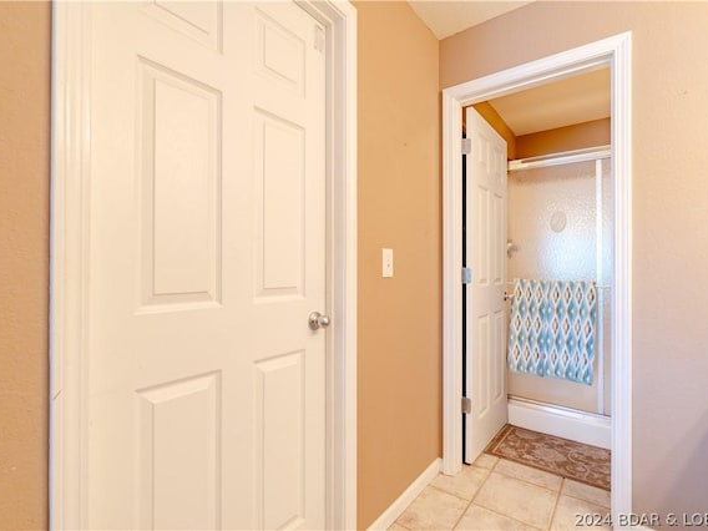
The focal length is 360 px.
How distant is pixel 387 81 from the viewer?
1513 millimetres

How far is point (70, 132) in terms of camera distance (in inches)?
26.7

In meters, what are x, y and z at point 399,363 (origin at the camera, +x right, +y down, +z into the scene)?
(0.20, 0.43, 1.59)

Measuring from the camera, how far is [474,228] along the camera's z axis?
1979 millimetres

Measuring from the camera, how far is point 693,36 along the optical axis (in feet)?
4.26

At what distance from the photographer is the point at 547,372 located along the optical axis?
2.24 m

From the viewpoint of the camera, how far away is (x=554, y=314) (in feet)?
7.48

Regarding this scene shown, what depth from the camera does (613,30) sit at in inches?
57.3

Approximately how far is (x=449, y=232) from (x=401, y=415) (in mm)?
927

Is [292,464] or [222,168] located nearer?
[222,168]

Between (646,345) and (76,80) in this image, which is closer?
(76,80)

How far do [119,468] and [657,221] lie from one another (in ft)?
6.17

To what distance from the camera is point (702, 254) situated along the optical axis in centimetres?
129

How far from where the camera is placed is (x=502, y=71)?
1.73 meters

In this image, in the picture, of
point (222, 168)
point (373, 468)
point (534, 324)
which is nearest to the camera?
point (222, 168)

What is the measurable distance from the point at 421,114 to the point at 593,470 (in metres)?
2.07

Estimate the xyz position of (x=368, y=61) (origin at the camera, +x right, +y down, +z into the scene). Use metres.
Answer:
(0.06, -0.79, 1.41)

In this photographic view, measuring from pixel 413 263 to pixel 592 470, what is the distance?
150 centimetres

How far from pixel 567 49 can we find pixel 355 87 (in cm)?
101

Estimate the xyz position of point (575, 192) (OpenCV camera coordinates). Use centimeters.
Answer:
(147, -48, 236)

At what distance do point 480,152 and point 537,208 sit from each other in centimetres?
76

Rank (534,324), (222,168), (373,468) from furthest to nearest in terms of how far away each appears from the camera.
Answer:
1. (534,324)
2. (373,468)
3. (222,168)

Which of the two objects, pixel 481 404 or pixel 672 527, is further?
pixel 481 404
